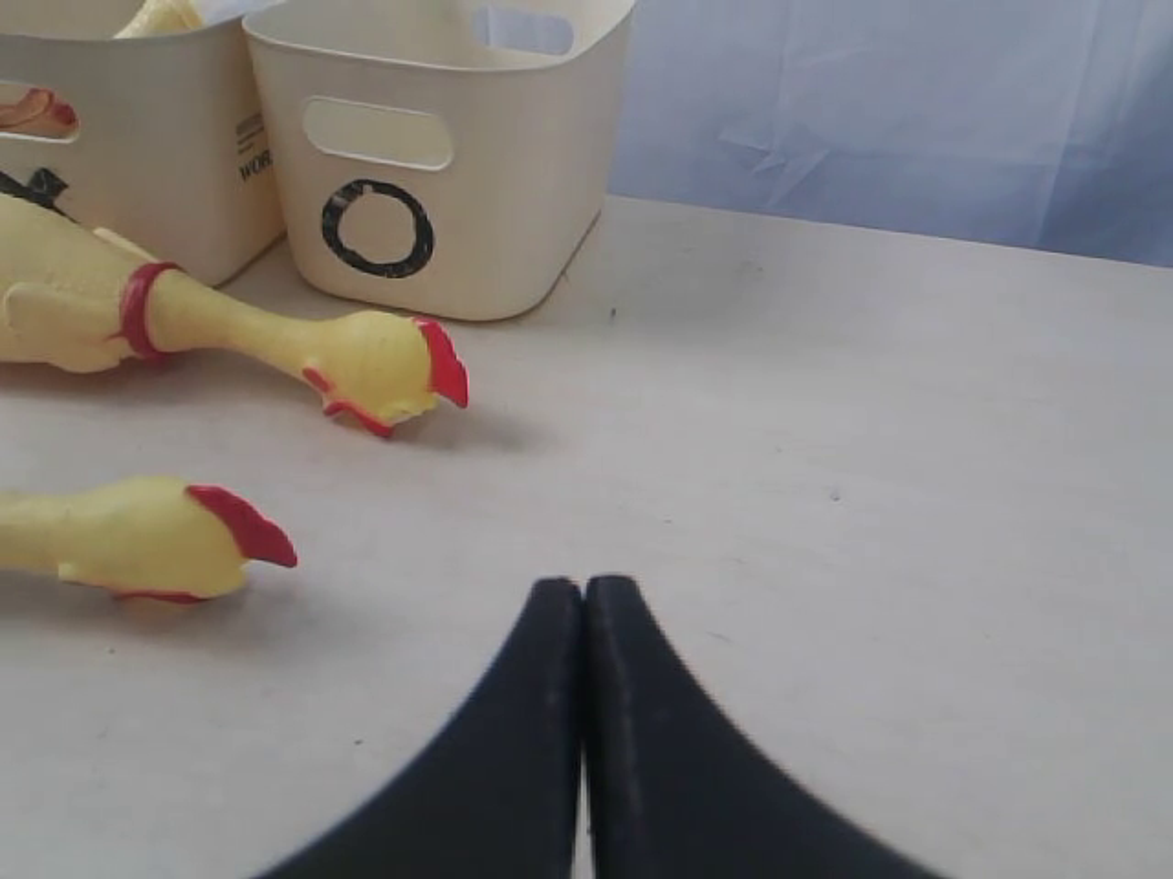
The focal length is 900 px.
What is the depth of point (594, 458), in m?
0.424
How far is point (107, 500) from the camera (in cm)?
30.4
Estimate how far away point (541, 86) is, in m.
0.438
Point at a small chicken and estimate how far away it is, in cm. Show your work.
Pixel: (160, 539)
Edge pixels: (149, 477), (149, 597)
Span in pixels = 597 - 477 = 120 px
True span ≈ 4.1 cm
Distance = focal length · true span / span in pixels = 900 · 4.1 / 120 = 30.7 cm
